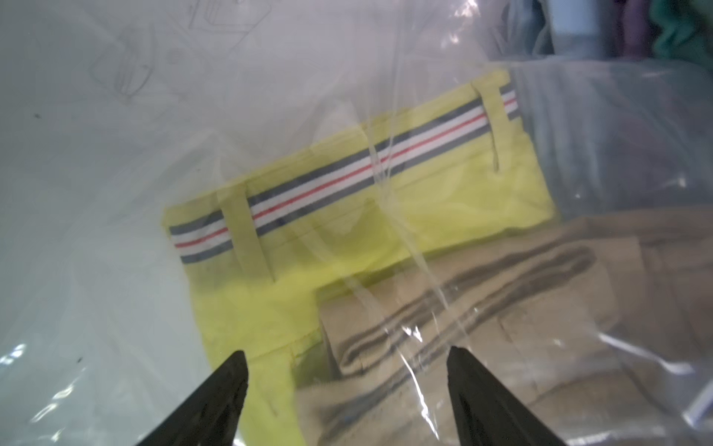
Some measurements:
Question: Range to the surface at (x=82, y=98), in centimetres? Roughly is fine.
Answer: roughly 15 cm

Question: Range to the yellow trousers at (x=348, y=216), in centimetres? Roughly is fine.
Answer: roughly 16 cm

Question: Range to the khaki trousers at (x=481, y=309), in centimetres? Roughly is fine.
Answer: roughly 15 cm

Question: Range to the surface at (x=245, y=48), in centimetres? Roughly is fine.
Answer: roughly 17 cm

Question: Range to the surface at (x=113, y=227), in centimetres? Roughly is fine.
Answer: roughly 15 cm

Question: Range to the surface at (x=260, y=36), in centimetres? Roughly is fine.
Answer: roughly 17 cm

